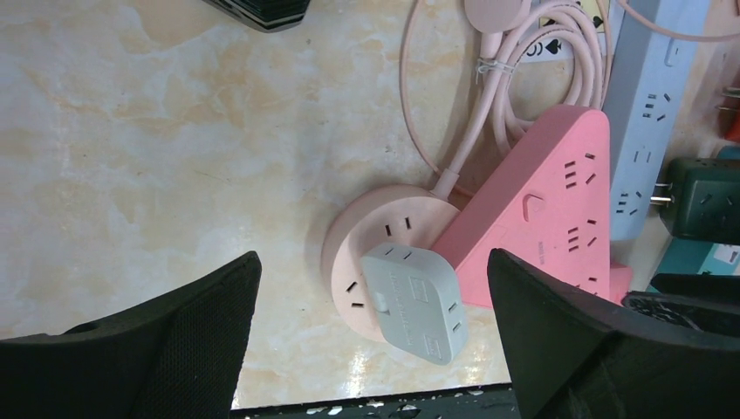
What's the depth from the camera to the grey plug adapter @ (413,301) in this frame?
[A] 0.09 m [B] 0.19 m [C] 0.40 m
B
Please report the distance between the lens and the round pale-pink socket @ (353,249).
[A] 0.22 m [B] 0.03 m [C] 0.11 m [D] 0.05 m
A
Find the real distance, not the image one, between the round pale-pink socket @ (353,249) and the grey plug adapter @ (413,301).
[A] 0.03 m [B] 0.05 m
B
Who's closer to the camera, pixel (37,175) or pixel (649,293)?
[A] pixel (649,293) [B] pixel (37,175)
B
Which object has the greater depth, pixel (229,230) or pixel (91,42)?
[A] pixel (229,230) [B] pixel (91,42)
A
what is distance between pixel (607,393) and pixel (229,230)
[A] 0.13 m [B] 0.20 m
B
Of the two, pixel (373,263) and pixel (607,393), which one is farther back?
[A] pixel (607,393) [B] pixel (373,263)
B
